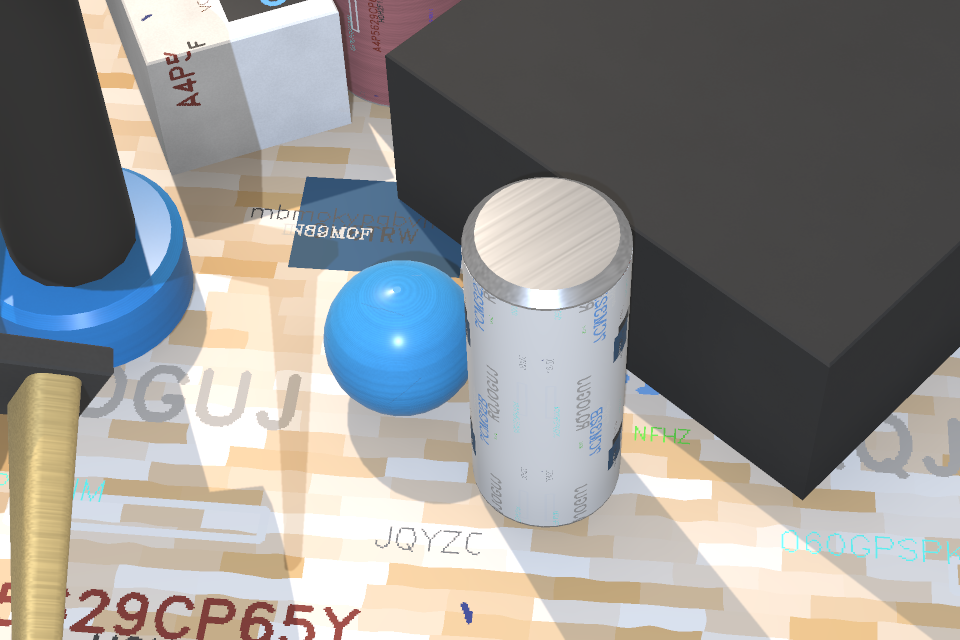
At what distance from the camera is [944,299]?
2.216ft

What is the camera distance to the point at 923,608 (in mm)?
660

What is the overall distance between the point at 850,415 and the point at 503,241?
0.157 metres

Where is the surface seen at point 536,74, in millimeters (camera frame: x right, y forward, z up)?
(21, 705, 90)

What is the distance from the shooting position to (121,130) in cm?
80.6

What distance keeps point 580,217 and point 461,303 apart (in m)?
0.103

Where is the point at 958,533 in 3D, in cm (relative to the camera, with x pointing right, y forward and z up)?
(16.8, 67.8, -7.5)

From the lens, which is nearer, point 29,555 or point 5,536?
point 29,555

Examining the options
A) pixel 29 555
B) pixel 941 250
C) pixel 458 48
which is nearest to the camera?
pixel 29 555

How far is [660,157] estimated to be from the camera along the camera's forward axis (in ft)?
2.227

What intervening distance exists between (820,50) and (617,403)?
0.164 m

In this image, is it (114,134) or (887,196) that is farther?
(114,134)

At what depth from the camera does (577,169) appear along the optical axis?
0.676 meters

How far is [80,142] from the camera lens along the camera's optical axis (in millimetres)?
661

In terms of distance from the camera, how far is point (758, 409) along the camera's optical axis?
0.671 m

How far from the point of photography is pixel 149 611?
2.189 ft

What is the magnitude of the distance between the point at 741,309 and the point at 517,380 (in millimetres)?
84
